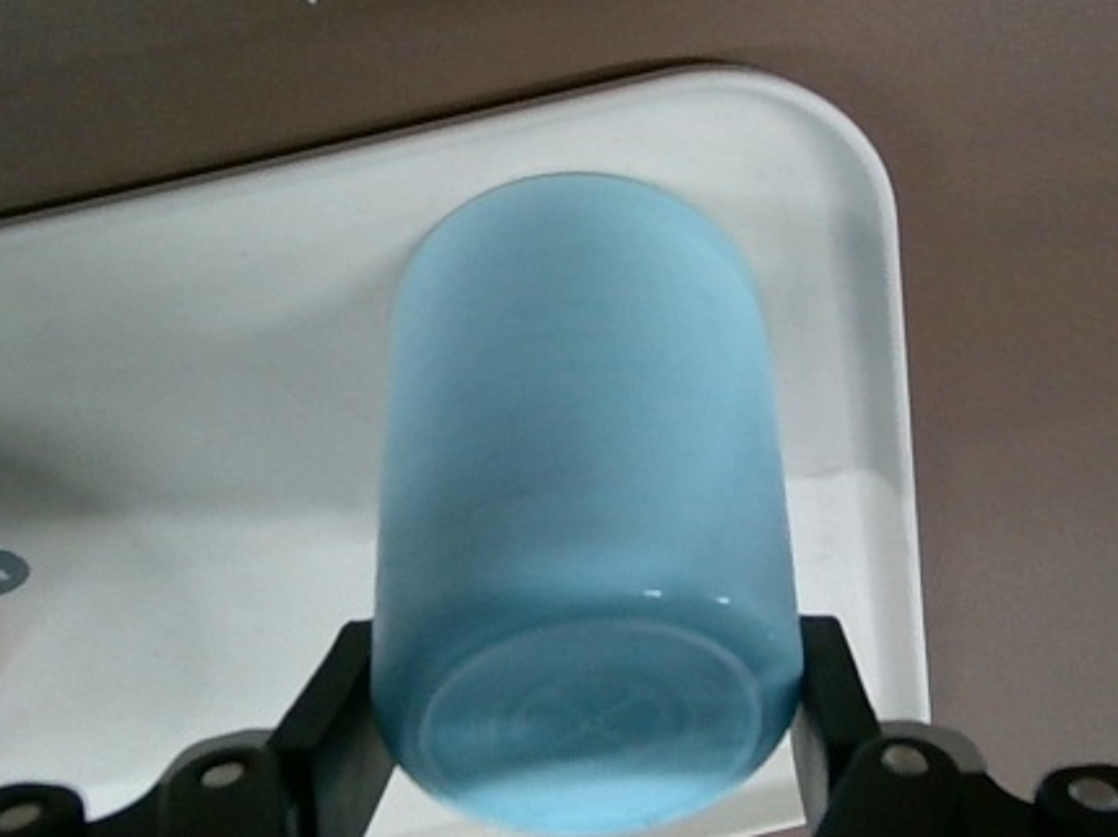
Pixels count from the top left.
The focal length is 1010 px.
A ruler laid along the blue cup at (583,508) would read about 4.0 inches.
